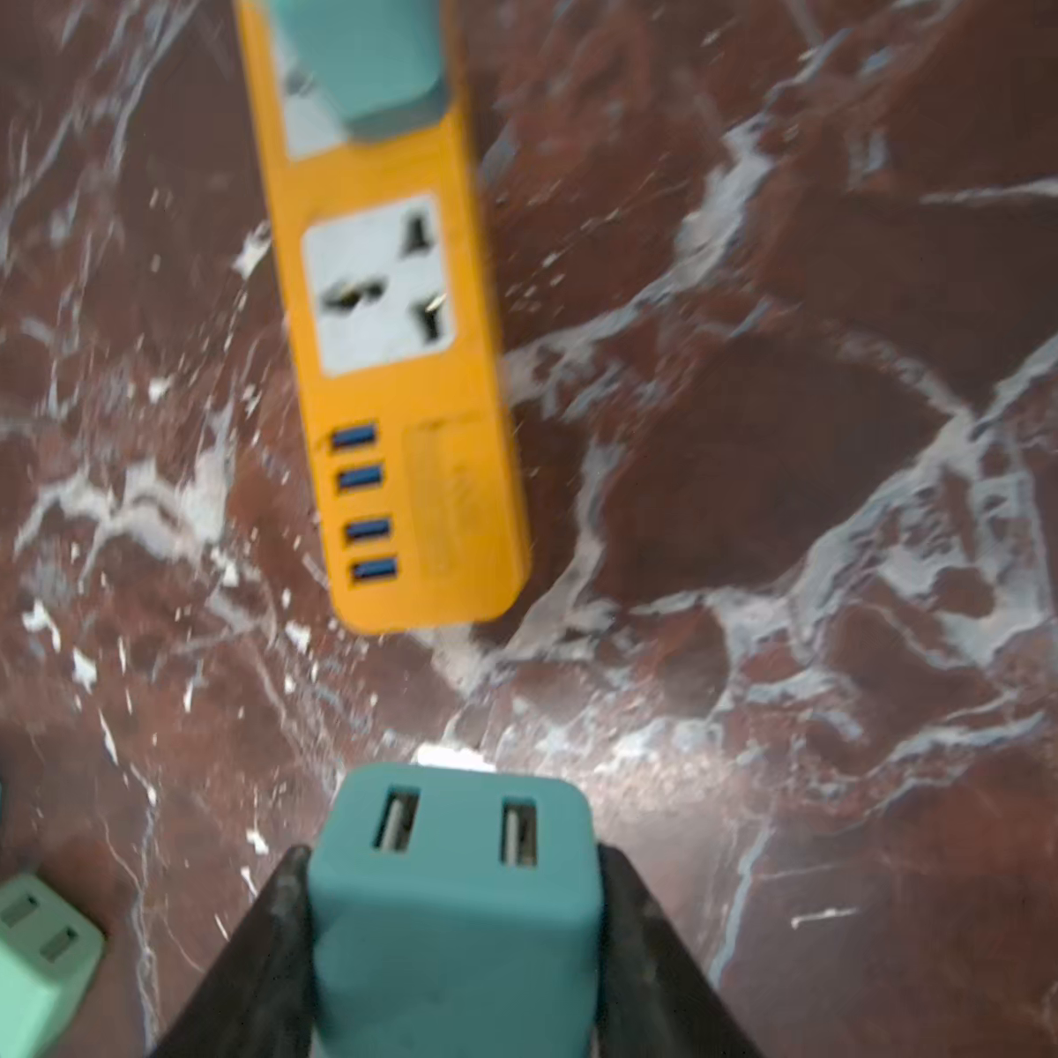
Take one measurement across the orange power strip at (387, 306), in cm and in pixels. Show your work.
Physical size ≈ 5.1 cm
Edge pixels: (289, 320), (494, 291)
Apparent size = √((494 - 289)² + (320 - 291)²) = 207 px
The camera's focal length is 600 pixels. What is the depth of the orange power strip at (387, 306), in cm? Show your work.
Distance from the camera = focal length · physical size / apparent size = 600 · 5.1 / 207 = 14.8 cm
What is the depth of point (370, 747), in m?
0.19
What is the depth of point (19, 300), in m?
0.20
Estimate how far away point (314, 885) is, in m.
0.08
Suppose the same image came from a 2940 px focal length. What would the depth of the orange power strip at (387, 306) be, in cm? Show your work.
Distance from the camera = focal length · physical size / apparent size = 2940 · 5.1 / 207 = 72.4 cm
